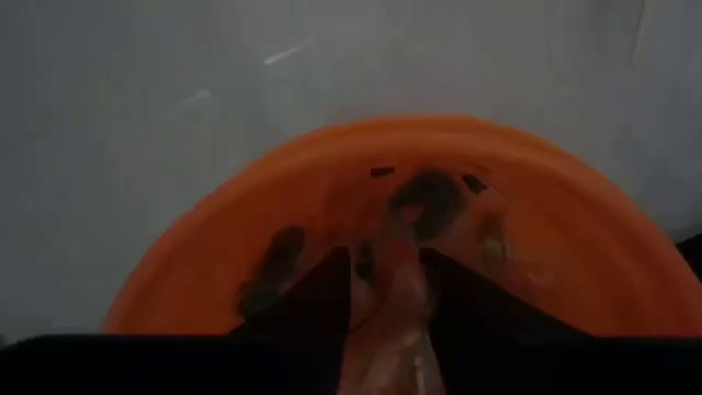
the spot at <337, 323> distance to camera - 0.075 m.
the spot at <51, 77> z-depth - 0.177 m.
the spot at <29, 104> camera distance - 0.179 m.
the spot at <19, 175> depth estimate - 0.186 m.
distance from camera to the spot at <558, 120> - 0.175 m.
